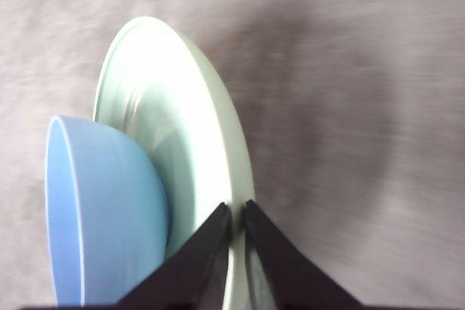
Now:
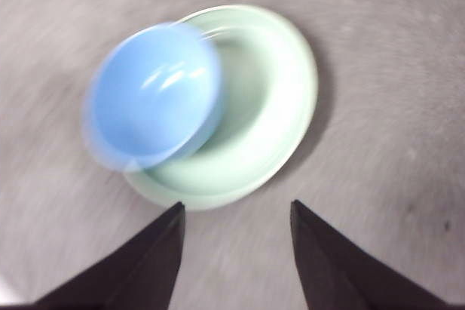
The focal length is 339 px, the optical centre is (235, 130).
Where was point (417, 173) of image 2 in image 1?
[406, 235]
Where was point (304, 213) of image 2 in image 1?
on the gripper
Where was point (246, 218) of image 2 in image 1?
out of view
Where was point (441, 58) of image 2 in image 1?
[393, 64]
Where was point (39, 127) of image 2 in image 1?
[29, 251]
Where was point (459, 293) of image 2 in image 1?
out of view
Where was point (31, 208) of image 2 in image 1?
out of view
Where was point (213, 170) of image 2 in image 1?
hidden
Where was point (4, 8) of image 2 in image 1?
out of view
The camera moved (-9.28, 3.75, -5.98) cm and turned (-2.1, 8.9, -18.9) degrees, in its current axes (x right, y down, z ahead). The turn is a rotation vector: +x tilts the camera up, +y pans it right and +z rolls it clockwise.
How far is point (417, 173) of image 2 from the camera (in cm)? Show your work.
In image 1: (406, 235)
Lens distortion: small
Without the rotation = (406, 235) rotated by (2.1, -8.9, 18.9) degrees = (306, 254)
Parallax in x = 306 − 417 = -111 px
Pixels from centre = 306 − 235 = 71 px
Depth = (focal length × move right − pixels from centre × move ahead) / parallax = (339 × (-9.28) − 71 × (-5.98)) / (-111) = (-3145.92 − (-424.58)) / (-111) = -2721.34 / (-111) = 24.5 cm
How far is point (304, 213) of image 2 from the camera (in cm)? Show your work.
In image 1: it moves with the camera, so can't triangulate
Depth by eye ≈ 10.9 cm
